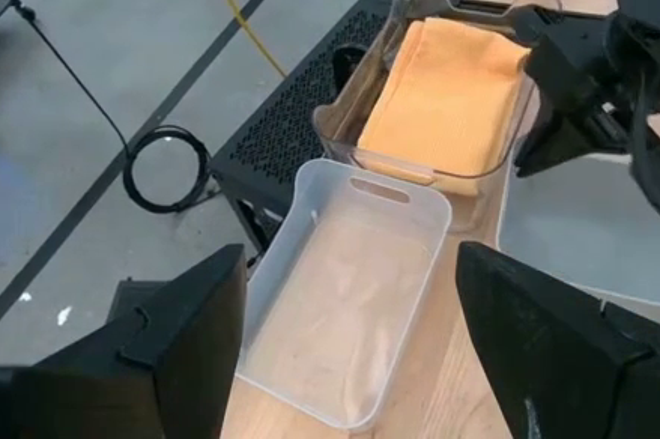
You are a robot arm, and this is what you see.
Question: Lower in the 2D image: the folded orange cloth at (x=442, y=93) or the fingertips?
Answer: the fingertips

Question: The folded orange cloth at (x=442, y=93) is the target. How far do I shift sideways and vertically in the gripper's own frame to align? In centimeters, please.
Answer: right: 13.5, down: 4.1

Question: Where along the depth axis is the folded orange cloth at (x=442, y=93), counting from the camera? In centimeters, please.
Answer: 51.3

